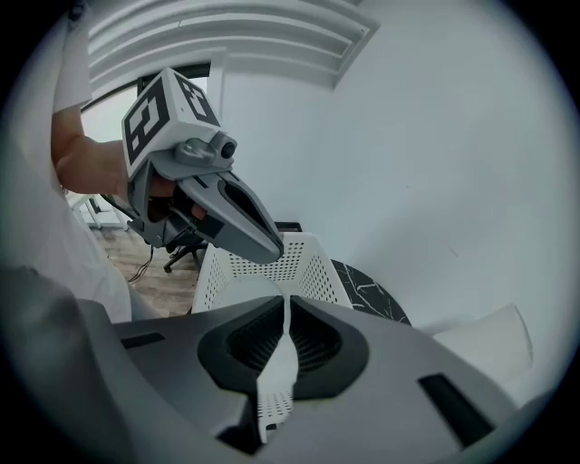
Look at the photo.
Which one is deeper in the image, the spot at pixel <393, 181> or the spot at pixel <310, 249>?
spot at pixel <393, 181>
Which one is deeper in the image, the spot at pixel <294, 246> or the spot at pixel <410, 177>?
spot at pixel <410, 177>
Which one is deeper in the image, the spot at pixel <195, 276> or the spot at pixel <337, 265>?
spot at pixel <195, 276>
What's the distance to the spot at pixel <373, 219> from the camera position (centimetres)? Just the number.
58.0
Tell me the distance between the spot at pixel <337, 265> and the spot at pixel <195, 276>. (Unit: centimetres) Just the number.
122.3
